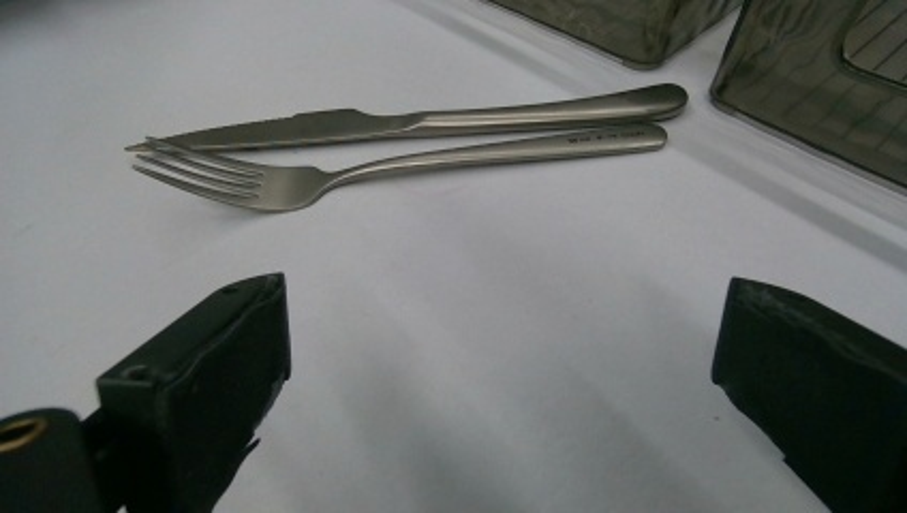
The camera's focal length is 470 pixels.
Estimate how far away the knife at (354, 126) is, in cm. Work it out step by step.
Real size: about 21.4 cm
Edges: (172, 141), (686, 101)
Size in the image = sqrt((686 - 172)^2 + (141 - 101)^2) = 516 px
Depth = focal length * real size / size in the image = 470 * 21.4 / 516 = 19.5 cm
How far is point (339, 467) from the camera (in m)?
0.119
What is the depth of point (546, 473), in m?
0.114
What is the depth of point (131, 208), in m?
0.184
